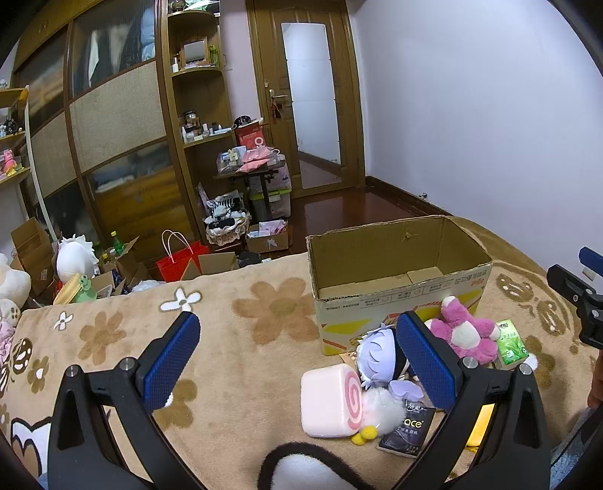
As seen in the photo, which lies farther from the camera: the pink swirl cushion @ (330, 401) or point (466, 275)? point (466, 275)
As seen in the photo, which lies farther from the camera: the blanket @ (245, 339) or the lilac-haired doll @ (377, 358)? the blanket
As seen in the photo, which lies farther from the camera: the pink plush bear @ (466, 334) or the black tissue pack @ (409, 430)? the pink plush bear
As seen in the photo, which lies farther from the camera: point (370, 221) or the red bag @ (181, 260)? point (370, 221)
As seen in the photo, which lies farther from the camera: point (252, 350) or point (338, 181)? point (338, 181)
